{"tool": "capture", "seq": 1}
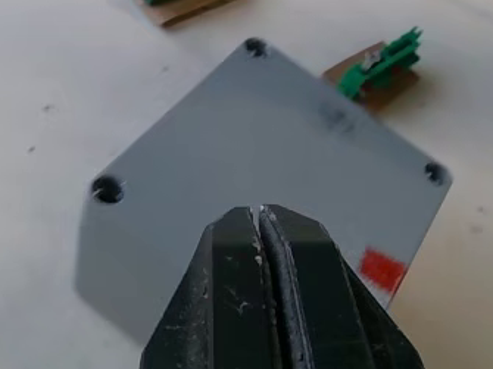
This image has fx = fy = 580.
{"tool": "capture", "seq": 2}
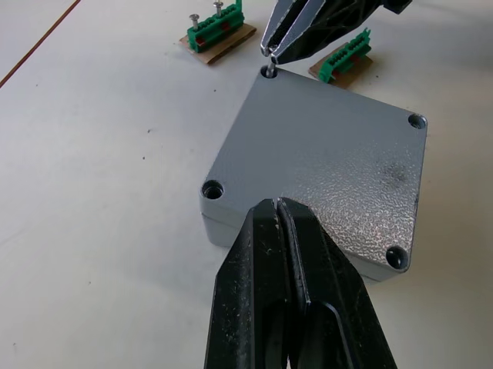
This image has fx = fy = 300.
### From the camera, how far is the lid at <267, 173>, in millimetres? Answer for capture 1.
Approximately 145 mm.

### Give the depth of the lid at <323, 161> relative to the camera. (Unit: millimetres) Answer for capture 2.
Approximately 114 mm.

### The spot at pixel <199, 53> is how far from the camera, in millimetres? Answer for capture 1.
Approximately 242 mm.

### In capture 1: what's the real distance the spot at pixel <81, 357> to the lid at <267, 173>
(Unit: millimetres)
Approximately 76 mm.

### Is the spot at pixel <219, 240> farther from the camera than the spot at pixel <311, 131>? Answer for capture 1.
No.

